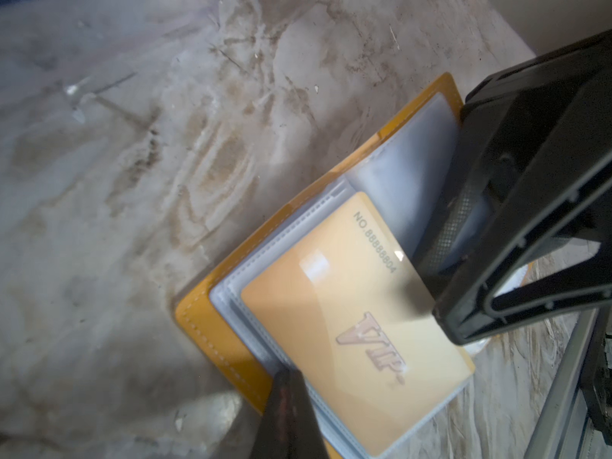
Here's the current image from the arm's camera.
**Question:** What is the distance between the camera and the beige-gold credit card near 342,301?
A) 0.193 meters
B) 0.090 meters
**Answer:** B

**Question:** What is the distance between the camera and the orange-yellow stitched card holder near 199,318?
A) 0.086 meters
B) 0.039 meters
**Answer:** A

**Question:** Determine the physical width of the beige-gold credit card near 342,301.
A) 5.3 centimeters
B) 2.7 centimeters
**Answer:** A

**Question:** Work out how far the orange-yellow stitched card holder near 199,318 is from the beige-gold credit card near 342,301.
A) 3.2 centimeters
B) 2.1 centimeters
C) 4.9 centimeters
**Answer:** C

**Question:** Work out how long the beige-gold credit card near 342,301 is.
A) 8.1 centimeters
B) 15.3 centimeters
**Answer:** A

